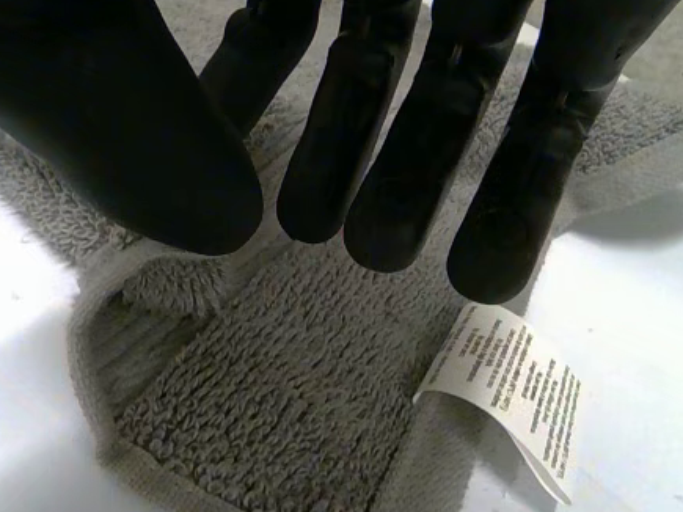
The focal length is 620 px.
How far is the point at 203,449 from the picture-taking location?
11.3cm

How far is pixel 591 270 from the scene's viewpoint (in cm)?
24.0

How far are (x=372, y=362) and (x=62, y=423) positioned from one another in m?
0.070

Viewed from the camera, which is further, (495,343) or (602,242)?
(602,242)

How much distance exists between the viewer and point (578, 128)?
0.119 meters

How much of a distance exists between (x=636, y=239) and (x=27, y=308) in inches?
9.81

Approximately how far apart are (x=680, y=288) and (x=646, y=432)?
0.101 meters

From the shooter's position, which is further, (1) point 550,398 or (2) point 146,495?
(1) point 550,398

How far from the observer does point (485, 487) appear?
0.139m

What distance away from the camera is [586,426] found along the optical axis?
0.563 feet

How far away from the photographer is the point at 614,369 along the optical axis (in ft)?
0.649

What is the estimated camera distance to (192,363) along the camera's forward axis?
5.06 inches

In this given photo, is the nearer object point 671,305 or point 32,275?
point 32,275

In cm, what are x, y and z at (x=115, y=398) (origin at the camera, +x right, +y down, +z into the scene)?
(-4.4, 2.8, 11.7)

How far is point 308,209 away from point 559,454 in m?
0.082

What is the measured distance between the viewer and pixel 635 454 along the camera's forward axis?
0.559 ft

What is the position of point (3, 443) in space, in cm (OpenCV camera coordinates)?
(-6.0, 3.3, 10.4)

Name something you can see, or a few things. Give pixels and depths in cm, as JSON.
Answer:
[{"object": "white label", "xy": [512, 393], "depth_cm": 14.8}]
